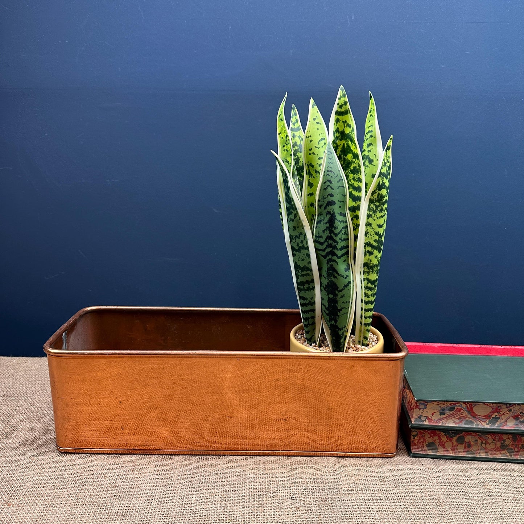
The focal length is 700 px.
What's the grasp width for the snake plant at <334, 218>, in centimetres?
11.0

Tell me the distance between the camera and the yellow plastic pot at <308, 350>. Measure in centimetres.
74.5

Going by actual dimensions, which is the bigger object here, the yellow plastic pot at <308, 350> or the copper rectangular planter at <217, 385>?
copper rectangular planter

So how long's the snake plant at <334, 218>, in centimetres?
27.7

